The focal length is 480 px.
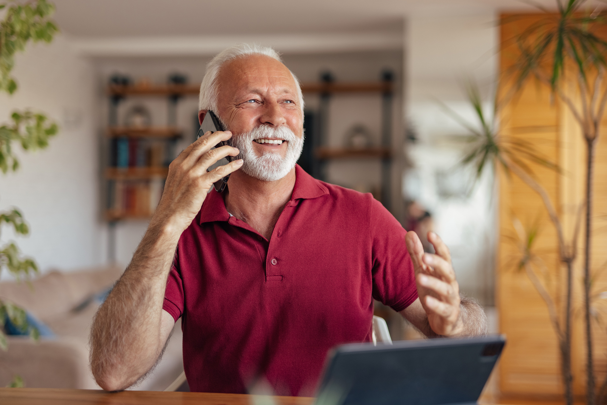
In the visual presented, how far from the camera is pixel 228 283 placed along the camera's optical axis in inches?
49.4

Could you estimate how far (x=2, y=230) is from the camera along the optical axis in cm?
330

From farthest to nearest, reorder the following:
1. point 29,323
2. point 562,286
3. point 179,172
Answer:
point 562,286 > point 29,323 > point 179,172

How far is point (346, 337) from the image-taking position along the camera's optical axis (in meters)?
1.25

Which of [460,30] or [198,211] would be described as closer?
[198,211]

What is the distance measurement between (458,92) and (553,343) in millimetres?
1959

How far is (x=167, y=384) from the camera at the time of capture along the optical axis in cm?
279

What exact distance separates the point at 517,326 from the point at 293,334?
111 inches

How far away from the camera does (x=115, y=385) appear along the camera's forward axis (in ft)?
3.40

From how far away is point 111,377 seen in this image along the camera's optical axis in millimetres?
1040

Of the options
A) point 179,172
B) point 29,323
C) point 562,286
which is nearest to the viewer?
point 179,172

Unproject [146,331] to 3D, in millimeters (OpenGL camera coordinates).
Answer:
(-358, -295, -1091)

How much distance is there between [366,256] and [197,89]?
389 centimetres

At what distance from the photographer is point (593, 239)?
346cm

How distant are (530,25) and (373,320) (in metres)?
2.90

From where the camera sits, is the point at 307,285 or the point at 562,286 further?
the point at 562,286

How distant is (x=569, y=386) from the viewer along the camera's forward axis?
2227 mm

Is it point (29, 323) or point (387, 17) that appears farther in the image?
point (387, 17)

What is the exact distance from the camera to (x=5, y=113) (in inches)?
136

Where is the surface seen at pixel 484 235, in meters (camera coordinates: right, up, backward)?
(1.34, -0.24, -3.54)

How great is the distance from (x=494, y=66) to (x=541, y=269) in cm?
153

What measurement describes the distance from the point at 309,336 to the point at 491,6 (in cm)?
324

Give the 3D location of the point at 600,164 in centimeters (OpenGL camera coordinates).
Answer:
(216, 28, -348)
